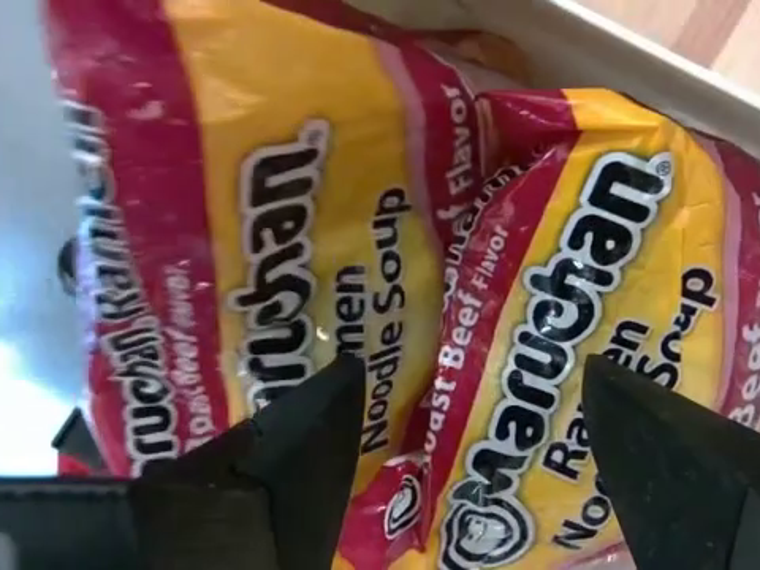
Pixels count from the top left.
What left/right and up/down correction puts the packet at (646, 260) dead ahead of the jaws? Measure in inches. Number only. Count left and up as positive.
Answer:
[-1.2, 1.1]
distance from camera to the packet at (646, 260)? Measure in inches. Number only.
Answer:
3.7
